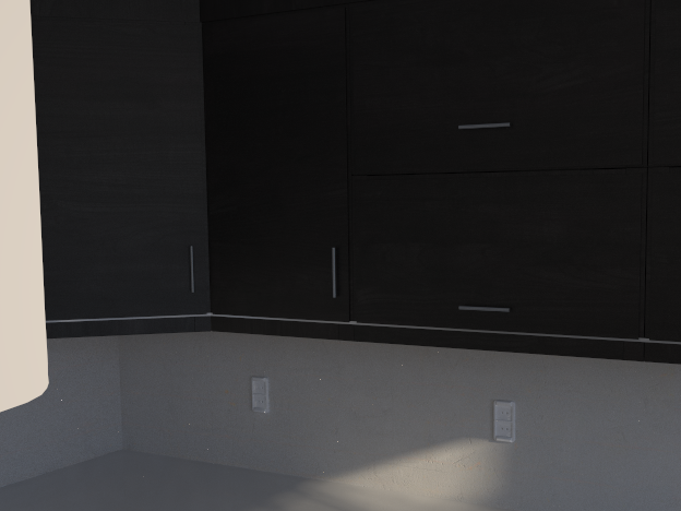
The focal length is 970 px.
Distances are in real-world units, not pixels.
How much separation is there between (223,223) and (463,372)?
76 centimetres

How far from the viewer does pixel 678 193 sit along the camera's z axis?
1.97 meters

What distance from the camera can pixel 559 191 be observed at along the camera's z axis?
210 cm

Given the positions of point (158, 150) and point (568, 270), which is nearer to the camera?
point (568, 270)

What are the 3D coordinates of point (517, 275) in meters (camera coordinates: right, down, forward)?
(0.40, 0.05, 2.16)

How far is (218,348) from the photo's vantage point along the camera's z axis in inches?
120

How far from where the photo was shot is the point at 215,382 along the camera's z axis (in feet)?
10.1

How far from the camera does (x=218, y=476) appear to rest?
2.94 meters

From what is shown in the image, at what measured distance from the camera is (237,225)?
2.57 m

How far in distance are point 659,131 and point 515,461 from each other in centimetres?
100

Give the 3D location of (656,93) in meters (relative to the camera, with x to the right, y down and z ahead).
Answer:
(0.65, -0.33, 1.98)

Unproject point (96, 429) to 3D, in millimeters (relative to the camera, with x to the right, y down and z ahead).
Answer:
(-805, 575, 3201)

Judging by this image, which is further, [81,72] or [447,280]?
[81,72]

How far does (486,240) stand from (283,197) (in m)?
0.57

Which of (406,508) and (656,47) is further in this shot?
(406,508)

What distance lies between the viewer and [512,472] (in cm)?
255

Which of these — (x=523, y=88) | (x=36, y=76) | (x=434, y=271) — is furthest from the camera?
(x=36, y=76)

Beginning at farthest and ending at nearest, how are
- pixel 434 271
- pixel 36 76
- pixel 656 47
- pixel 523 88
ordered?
pixel 36 76 > pixel 434 271 > pixel 523 88 > pixel 656 47

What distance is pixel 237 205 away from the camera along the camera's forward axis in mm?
2567

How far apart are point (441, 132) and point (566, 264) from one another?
43 cm

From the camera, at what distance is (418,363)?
2.68m

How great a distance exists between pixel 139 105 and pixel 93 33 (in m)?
0.21

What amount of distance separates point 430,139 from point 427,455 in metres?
0.93
